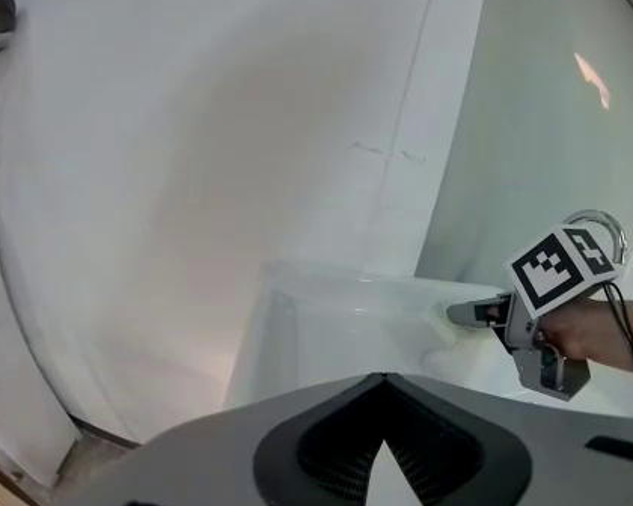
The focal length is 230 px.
Which of the point at (397, 204) and the point at (568, 386) is the camera farther from? Answer: The point at (397, 204).
The point at (281, 274) — depth, in cm? Round it. Answer: ~35 cm.
Give the depth of the point at (419, 59) relative to the camera. (in cm) Round it. Answer: ~25 cm.
If you measured from the camera, would the point at (538, 259) or the point at (400, 348) be closer? Answer: The point at (538, 259).
